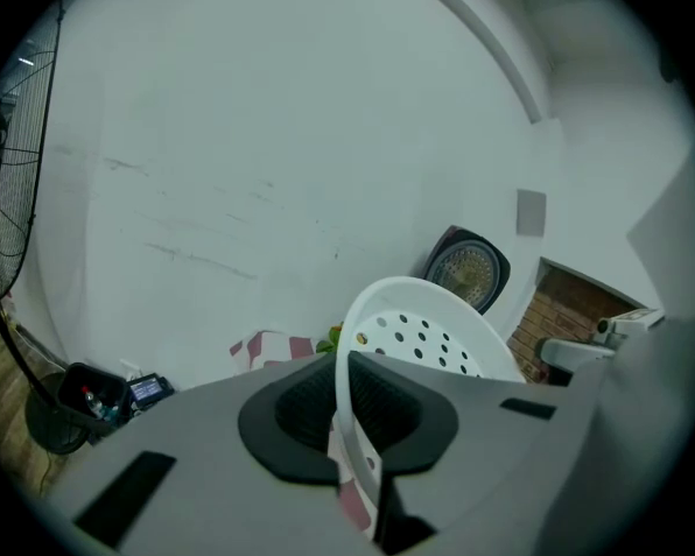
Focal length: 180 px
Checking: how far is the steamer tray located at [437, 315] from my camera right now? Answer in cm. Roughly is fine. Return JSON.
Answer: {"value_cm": 19}
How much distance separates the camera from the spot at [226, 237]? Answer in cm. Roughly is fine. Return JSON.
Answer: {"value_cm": 31}
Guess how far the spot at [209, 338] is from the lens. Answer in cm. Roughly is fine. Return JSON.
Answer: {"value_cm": 38}
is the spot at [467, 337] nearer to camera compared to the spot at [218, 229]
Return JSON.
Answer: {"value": true}
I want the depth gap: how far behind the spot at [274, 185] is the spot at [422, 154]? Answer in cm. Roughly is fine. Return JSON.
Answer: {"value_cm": 8}
